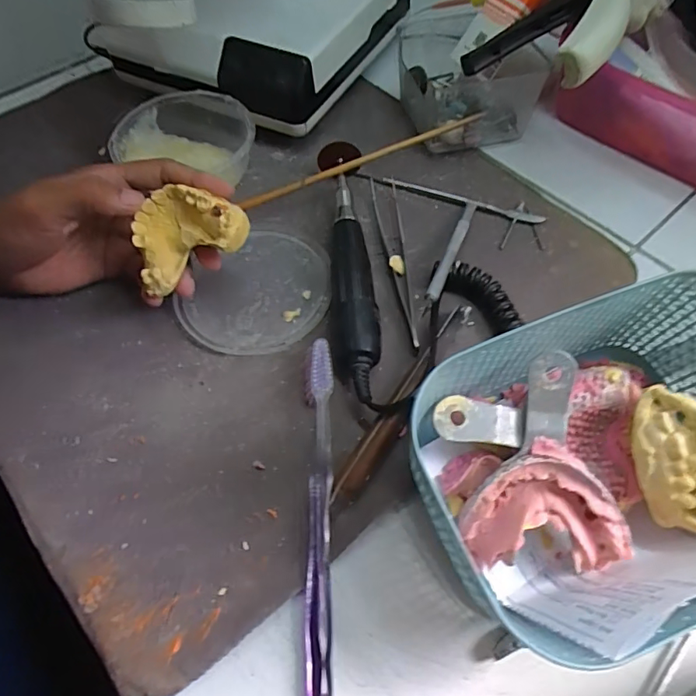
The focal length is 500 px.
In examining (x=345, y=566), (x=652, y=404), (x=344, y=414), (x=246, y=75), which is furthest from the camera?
(x=246, y=75)

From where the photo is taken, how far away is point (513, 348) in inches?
8.72

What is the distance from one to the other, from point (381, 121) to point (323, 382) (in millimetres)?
265

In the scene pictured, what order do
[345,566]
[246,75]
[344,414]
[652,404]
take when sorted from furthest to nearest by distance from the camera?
[246,75] > [344,414] > [345,566] > [652,404]

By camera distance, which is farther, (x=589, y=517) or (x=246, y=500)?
(x=246, y=500)

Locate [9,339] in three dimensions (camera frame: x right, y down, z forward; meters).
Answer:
(-0.218, -0.006, 0.332)

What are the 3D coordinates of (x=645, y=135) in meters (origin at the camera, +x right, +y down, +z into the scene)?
(0.229, -0.163, 0.374)

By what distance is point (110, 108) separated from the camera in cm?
45.5

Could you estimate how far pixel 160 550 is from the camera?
26.2 centimetres

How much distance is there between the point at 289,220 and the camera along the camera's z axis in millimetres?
367

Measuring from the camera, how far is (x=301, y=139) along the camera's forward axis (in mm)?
399

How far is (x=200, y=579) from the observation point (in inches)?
10.01

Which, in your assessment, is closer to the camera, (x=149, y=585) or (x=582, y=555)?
(x=582, y=555)

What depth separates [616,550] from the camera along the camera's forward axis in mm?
217

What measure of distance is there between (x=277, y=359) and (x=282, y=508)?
0.298 ft

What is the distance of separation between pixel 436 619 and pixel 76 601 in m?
0.176

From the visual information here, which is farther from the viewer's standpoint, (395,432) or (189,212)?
(189,212)

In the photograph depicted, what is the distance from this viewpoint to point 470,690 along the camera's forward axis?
0.742 ft

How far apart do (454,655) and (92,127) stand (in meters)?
0.499

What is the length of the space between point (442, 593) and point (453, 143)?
0.318 meters

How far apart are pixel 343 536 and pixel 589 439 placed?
0.134 metres

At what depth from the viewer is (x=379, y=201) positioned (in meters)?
0.376

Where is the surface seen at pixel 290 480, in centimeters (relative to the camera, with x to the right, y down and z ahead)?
(-3.1, 7.2, 27.3)
